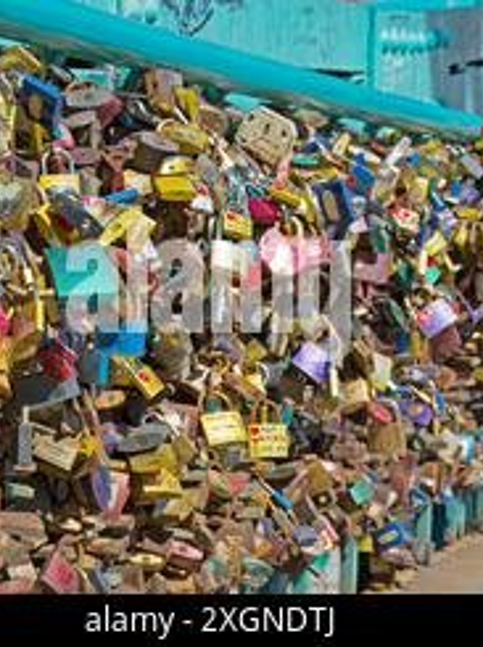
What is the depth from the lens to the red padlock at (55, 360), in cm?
384.2
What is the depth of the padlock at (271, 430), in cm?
513.1
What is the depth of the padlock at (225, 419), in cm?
482.4
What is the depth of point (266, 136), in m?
5.22
